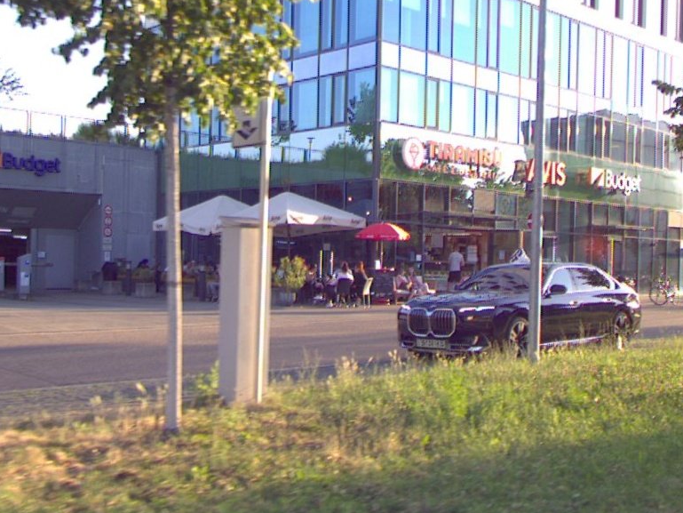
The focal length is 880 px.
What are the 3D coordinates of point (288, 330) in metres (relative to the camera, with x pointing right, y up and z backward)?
(-1.08, -1.41, -17.52)

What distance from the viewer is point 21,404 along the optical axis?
27.4 feet

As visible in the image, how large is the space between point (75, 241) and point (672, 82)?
26.7m

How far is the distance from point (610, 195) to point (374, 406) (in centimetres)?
3210

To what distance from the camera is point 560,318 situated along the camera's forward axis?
14.0 m

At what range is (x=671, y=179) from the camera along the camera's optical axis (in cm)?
4184

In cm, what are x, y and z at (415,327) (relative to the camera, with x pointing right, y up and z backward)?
(111, -106, -1379)

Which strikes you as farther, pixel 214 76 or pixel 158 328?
pixel 158 328

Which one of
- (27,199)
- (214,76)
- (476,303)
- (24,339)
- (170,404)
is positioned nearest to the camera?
(214,76)

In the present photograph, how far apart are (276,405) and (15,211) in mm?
28484

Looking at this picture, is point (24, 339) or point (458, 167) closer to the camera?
point (24, 339)

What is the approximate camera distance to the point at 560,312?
14192mm

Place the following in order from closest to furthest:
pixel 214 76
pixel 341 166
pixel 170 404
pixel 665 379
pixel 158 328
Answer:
1. pixel 214 76
2. pixel 170 404
3. pixel 665 379
4. pixel 158 328
5. pixel 341 166

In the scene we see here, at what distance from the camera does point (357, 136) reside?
93.1 ft

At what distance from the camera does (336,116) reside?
95.7ft

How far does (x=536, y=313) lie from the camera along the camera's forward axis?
1161 centimetres

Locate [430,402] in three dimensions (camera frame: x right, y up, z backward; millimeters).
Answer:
(759, -1224, -7773)

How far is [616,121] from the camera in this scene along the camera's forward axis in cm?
3848

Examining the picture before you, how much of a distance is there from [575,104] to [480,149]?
704 centimetres

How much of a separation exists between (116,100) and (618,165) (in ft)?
110

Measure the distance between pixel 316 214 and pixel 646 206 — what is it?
19.9m

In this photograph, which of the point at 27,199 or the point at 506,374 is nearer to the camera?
the point at 506,374

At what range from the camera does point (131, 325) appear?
664 inches
